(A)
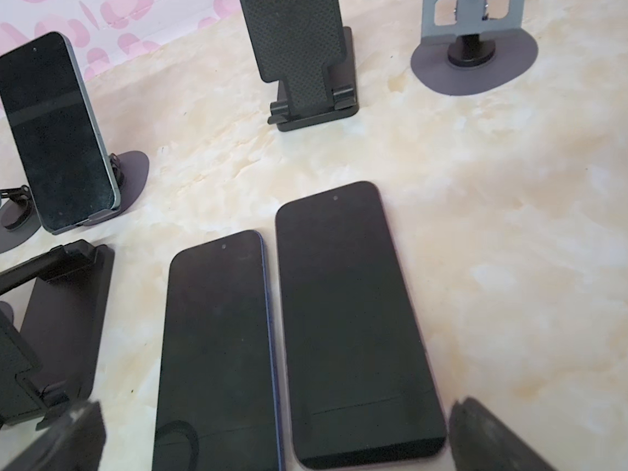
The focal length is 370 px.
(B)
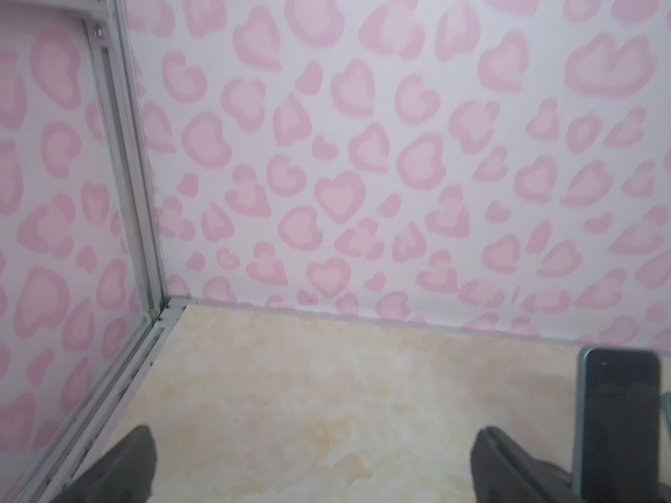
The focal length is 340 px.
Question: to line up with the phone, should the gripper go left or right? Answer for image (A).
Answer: left

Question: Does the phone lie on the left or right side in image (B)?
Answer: right

